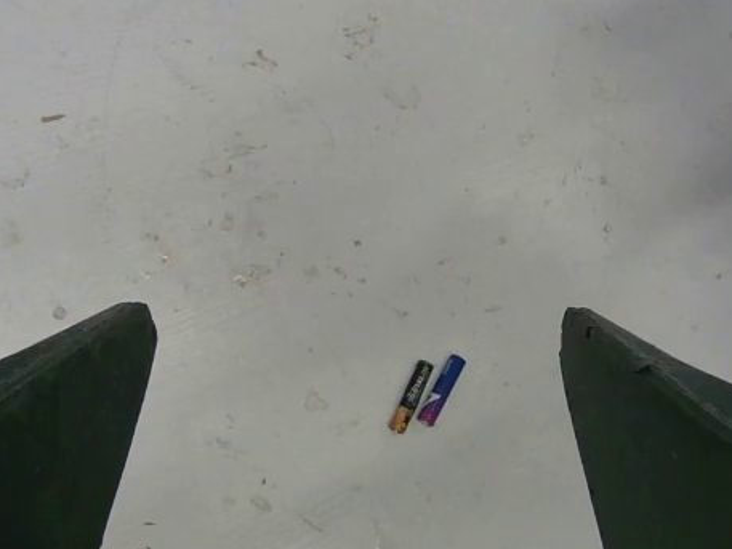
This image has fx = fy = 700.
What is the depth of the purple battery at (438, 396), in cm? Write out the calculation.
Physical size ≈ 4.3 cm
Endpoints: (425, 423), (459, 356)
Size in pixels = √((459 - 425)² + (423 - 356)²) = 75 px
Depth = focal length × physical size / size in pixels = 700 × 4.3 / 75 = 40.1 cm
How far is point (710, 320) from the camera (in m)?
0.47
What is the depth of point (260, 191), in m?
0.41
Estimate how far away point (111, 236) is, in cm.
37.8
